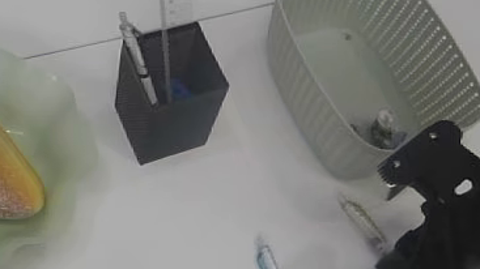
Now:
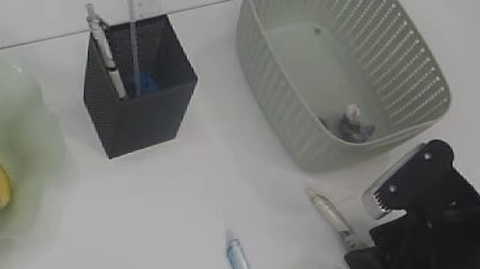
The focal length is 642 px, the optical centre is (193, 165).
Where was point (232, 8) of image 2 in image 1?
[262, 15]
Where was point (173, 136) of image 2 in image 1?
[203, 142]
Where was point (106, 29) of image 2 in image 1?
[138, 37]
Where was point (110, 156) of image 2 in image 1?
[141, 162]
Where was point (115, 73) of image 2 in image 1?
[147, 80]
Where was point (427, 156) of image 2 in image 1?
moved
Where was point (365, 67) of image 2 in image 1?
[397, 72]
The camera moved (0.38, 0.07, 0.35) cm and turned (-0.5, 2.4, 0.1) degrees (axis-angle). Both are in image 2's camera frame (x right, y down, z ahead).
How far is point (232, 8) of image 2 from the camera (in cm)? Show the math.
In image 1: (262, 15)
Lens distortion: small
Without the rotation = (262, 15) rotated by (0.5, -2.4, -0.1) degrees = (235, 10)
Shift in x = 235 − 232 = 3 px, too small to triangulate
Depth ≈ 74.0 cm
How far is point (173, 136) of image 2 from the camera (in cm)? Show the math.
In image 1: (203, 142)
Lens distortion: small
Without the rotation = (203, 142) rotated by (0.5, -2.4, -0.1) degrees = (176, 136)
Shift in x = 176 − 173 = 3 px, too small to triangulate
Depth ≈ 64.0 cm
